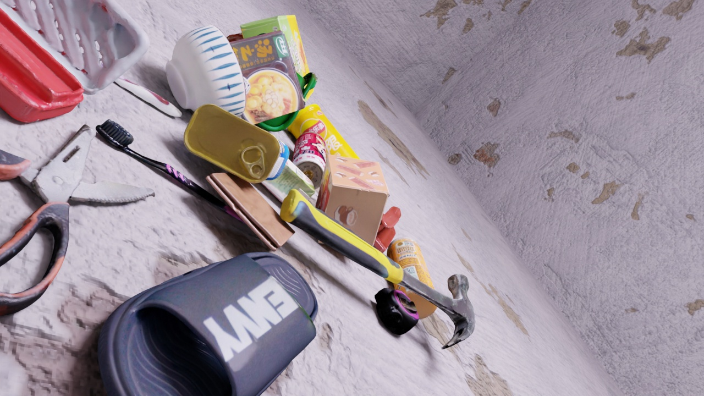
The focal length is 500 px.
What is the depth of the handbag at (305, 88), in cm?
79.1
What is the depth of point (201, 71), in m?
0.593
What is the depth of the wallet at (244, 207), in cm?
54.4
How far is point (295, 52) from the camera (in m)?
0.901
